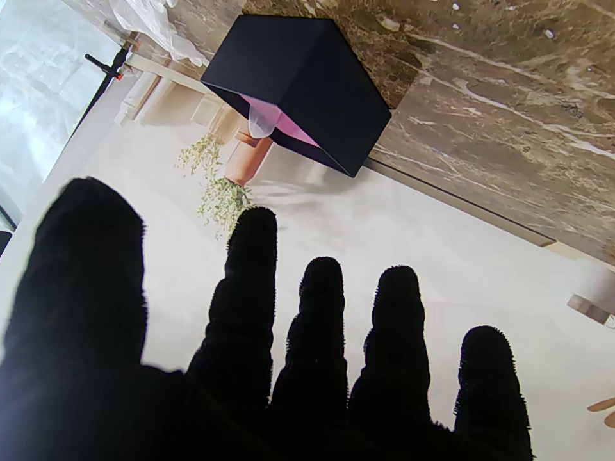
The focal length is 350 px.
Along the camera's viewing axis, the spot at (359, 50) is 28.3 centimeters out.
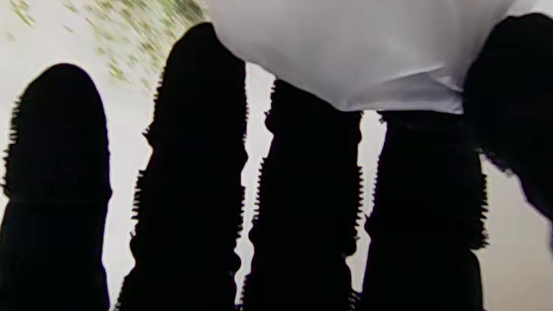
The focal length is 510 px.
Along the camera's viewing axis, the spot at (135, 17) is 50.0 centimeters out.
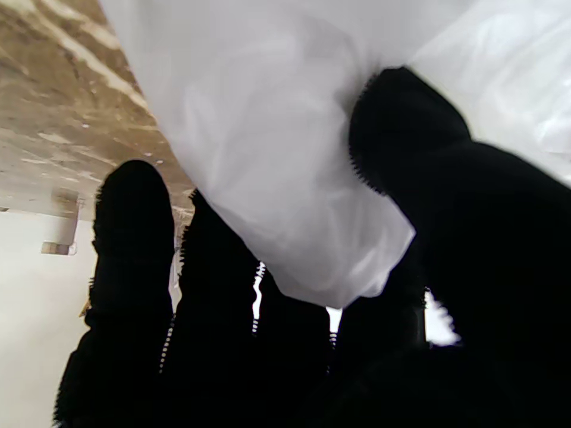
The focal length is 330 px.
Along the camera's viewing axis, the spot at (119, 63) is 9.5 centimeters out.
